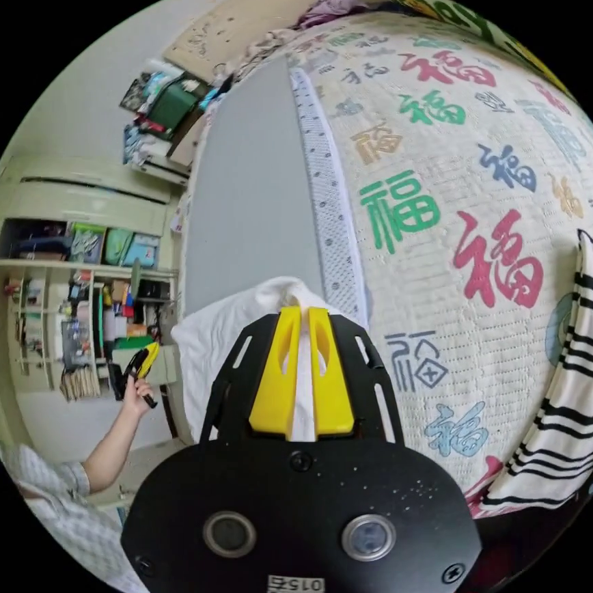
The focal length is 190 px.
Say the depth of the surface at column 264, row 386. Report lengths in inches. approximately 2.7 inches
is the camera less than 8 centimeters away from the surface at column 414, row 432 no
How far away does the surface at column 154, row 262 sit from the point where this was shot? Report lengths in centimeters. approximately 164.4 centimeters
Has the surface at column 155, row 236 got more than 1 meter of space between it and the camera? yes
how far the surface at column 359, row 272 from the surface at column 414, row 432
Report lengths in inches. approximately 8.7 inches
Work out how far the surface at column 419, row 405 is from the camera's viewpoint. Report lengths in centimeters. approximately 17.9 centimeters
